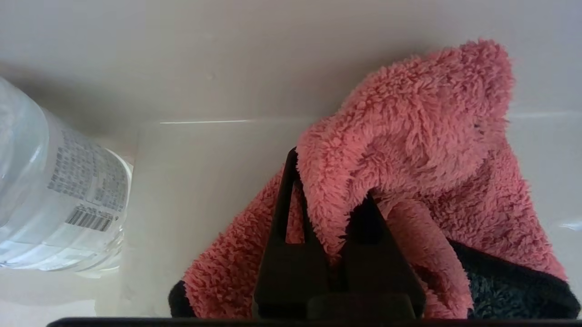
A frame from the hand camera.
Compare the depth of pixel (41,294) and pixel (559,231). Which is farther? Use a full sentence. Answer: Between pixel (41,294) and pixel (559,231), the more distant from the lens is pixel (41,294).
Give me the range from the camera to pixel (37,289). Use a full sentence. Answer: Seen from the camera, pixel (37,289) lies at a depth of 18.3 centimeters.
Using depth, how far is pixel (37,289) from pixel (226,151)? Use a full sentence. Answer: The vector from pixel (37,289) to pixel (226,151) has a length of 14.9 centimeters.
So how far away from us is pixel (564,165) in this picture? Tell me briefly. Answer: The camera is separated from pixel (564,165) by 16.7 centimeters.
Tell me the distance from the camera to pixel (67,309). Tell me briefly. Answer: The depth at pixel (67,309) is 17.8 centimeters.
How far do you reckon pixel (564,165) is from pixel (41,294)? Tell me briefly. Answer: The 3D distance between pixel (564,165) and pixel (41,294) comes to 32.3 centimeters.
